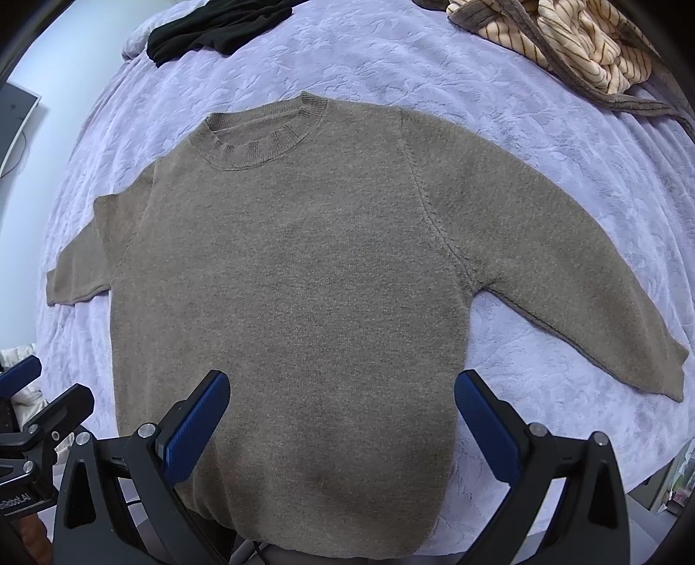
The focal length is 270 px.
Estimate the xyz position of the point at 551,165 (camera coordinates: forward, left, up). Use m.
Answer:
(0.189, -0.220, 0.136)

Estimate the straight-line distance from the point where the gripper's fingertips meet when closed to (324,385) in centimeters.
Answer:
8.7

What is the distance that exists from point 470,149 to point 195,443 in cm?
29.6

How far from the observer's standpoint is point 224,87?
0.924 ft

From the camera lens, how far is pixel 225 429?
0.705ft

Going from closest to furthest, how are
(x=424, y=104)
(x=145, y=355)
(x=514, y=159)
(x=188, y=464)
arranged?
(x=188, y=464), (x=514, y=159), (x=424, y=104), (x=145, y=355)

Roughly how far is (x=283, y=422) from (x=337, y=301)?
11.4cm

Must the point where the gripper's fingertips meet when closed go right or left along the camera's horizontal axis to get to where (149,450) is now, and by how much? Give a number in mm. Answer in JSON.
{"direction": "left", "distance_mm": 59}

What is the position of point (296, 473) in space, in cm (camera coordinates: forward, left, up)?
(19.3, 3.9, -15.4)

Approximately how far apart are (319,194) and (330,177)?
19mm

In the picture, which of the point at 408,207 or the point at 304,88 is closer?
the point at 408,207

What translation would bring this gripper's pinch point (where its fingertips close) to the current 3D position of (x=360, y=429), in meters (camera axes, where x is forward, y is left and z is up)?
(0.066, -0.014, -0.071)

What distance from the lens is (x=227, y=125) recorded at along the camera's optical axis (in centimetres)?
26.4

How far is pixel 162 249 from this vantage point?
264 mm

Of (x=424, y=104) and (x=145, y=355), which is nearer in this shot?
(x=424, y=104)

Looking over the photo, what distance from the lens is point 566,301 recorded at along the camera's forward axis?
0.583 feet

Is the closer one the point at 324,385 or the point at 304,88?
the point at 324,385

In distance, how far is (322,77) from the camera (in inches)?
9.82

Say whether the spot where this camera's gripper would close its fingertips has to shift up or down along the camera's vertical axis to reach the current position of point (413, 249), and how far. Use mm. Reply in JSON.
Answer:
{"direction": "up", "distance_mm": 73}

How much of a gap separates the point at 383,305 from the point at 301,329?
0.070m

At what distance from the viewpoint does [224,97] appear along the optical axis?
0.908 feet

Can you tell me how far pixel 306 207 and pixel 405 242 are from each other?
9.3 centimetres

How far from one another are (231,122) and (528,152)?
1.133 feet

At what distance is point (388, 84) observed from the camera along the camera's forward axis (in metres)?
0.235

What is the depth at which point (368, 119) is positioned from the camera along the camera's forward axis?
0.230m

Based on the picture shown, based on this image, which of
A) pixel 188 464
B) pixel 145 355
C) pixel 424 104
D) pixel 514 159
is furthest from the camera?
pixel 145 355

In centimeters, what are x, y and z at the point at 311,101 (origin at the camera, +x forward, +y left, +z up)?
(23.9, 3.3, 21.7)
